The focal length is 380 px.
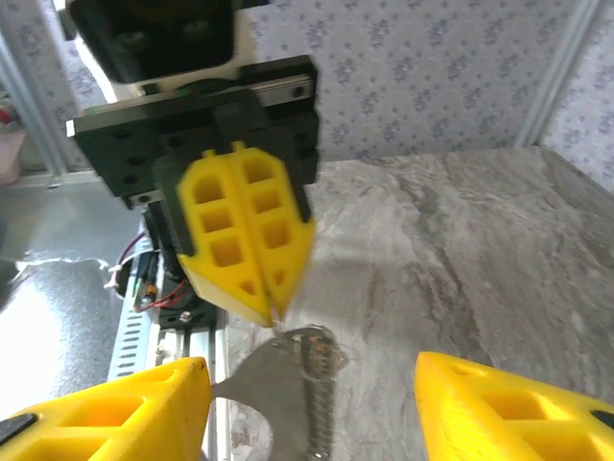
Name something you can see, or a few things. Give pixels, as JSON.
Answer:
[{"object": "keyring", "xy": [317, 403]}]

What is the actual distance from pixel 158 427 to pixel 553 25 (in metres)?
0.94

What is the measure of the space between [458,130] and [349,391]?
66.1 cm

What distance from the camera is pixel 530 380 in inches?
2.92

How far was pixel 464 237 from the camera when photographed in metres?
0.60

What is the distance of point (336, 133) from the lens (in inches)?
31.00

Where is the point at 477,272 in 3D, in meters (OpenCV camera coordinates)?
(0.246, 0.060, 0.543)

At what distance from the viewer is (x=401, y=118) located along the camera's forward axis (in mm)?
796

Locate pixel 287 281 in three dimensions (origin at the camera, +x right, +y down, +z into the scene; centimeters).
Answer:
(-0.8, 1.8, 13.4)

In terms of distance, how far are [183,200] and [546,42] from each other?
886 millimetres

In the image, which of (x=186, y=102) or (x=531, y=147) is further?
(x=531, y=147)

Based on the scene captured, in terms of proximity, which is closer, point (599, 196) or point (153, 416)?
point (153, 416)

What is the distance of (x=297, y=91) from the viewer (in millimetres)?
167

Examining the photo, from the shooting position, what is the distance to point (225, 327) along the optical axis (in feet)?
1.53

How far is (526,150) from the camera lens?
82.2 centimetres

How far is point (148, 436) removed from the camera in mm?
62

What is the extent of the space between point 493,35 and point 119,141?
0.79 metres

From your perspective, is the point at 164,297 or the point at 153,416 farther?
the point at 164,297
